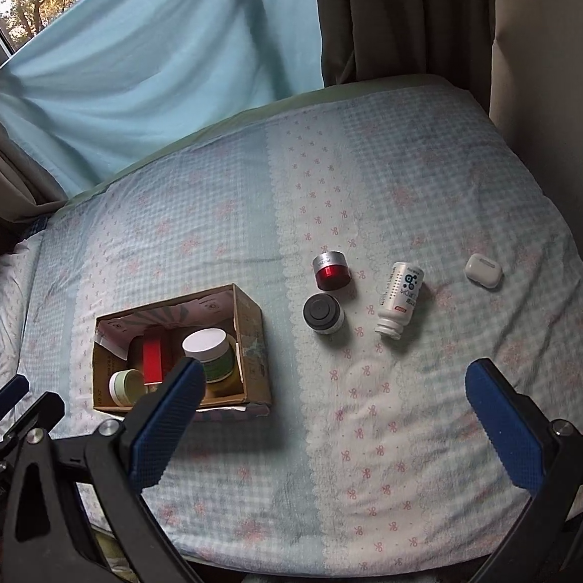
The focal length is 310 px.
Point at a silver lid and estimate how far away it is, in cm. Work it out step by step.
Location: (329, 259)
Edges: (312, 264), (345, 257)
Size in pixels = sqrt((345 - 312)**2 + (264 - 257)**2) = 34 px
Real size ~ 5.2 cm
Distance from the camera = focal length * real size / size in pixels = 310 * 5.2 / 34 = 47.4 cm
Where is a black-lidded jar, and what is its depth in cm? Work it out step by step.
Location: (324, 314)
Edges: (313, 295), (332, 333)
Size in pixels = sqrt((332 - 313)**2 + (333 - 295)**2) = 42 px
Real size ~ 6.2 cm
Distance from the camera = focal length * real size / size in pixels = 310 * 6.2 / 42 = 45.8 cm
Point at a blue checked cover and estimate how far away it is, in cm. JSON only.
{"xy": [433, 181], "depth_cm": 53.8}
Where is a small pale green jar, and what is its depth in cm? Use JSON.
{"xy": [124, 385], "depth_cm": 41.1}
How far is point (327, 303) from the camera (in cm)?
43.9
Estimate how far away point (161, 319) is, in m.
0.475
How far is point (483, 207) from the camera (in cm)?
49.3
